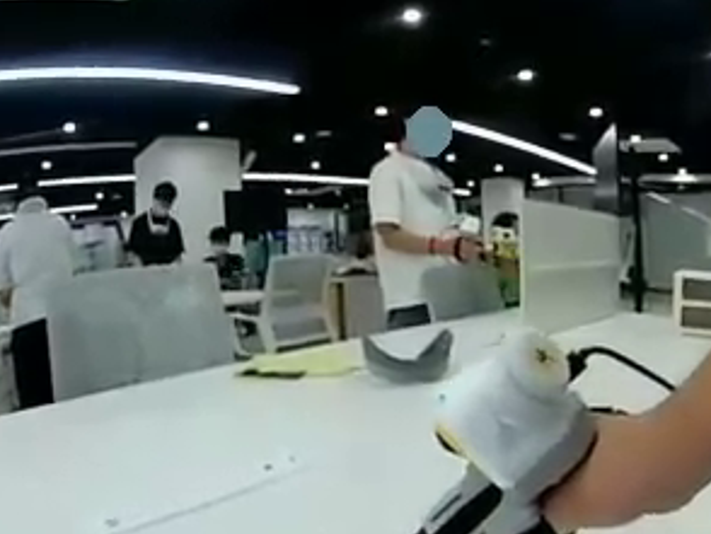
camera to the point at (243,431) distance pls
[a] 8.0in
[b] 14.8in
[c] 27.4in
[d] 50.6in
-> c
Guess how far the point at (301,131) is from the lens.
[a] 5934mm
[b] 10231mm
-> a
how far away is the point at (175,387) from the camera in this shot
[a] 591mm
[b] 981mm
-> b
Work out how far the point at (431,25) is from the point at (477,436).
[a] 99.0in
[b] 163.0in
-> b
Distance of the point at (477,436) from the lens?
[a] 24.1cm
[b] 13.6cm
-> a
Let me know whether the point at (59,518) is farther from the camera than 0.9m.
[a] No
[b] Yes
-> a
